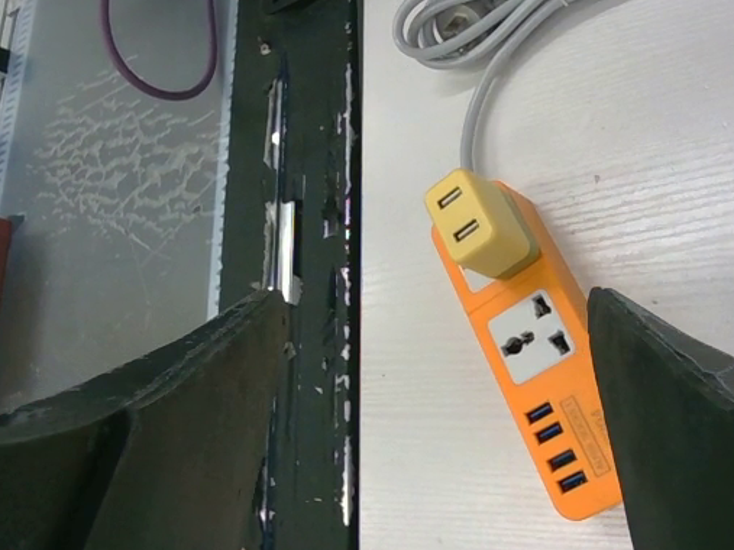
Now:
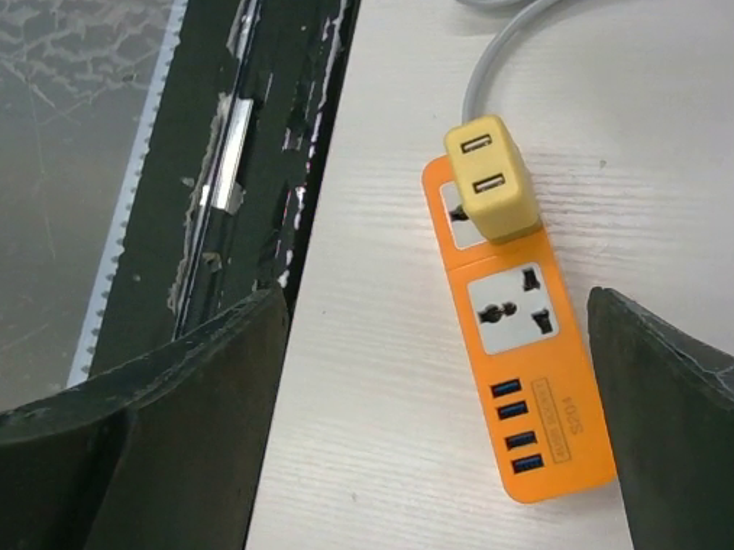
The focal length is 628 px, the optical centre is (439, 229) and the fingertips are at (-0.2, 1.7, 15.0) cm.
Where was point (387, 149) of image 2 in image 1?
[406, 215]
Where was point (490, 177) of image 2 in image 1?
[467, 225]
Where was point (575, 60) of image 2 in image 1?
[553, 88]
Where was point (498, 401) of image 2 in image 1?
[535, 426]
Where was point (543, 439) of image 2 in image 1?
[582, 455]
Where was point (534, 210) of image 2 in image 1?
[527, 241]
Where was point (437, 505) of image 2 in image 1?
[514, 536]
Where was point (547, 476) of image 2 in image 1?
[593, 491]
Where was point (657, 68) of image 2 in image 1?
[627, 74]
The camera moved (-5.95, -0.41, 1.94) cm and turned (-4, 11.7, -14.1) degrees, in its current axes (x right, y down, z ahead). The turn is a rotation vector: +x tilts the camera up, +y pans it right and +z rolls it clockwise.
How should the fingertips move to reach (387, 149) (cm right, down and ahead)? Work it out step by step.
Match in image 1: (406, 215)
Lens distortion: small
Without the rotation = (406, 215) rotated by (4, -11.7, 14.1) degrees = (285, 146)
Shift in x = 285 - 387 = -102 px
Pixels from centre = 285 - 439 = -154 px
Depth = (focal length * move right - pixels from centre * move ahead) / shift = (628 * (-5.95) - (-154) * 1.94) / (-102) = (-3736.6 - (-298.76)) / (-102) = -3437.84 / (-102) = 33.7 cm
Right of the camera = (x - centre x) * depth / focal length = (387 - 439) * 33.7 / 628 = -2.8 cm
Down from the camera = (y - centre y) * depth / focal length = (149 - 229) * 33.7 / 628 = -4.3 cm
Offset = (right, down, depth) - fingertips = (-2.8, -4.3, 33.7) - (-0.2, 1.7, 15.0) = (-2.6, -6.0, 18.7) cm
Would closing now pinch that exact spot? no
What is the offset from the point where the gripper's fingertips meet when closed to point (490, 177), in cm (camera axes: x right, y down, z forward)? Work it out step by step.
Match in image 1: (467, 225)
Lens distortion: small
Without the rotation = (467, 225) rotated by (4, -11.7, 14.1) degrees = (345, 172)
Shift in x = 345 - 490 = -145 px
Pixels from centre = 345 - 439 = -94 px
Depth = (focal length * move right - pixels from centre * move ahead) / shift = (628 * (-5.95) - (-94) * 1.94) / (-145) = (-3736.6 - (-182.36)) / (-145) = -3554.24 / (-145) = 24.5 cm
Right of the camera = (x - centre x) * depth / focal length = (490 - 439) * 24.5 / 628 = 2.0 cm
Down from the camera = (y - centre y) * depth / focal length = (177 - 229) * 24.5 / 628 = -2.0 cm
Offset = (right, down, depth) - fingertips = (2.0, -2.0, 24.5) - (-0.2, 1.7, 15.0) = (2.2, -3.7, 9.5) cm
Would closing now pinch that exact spot? no
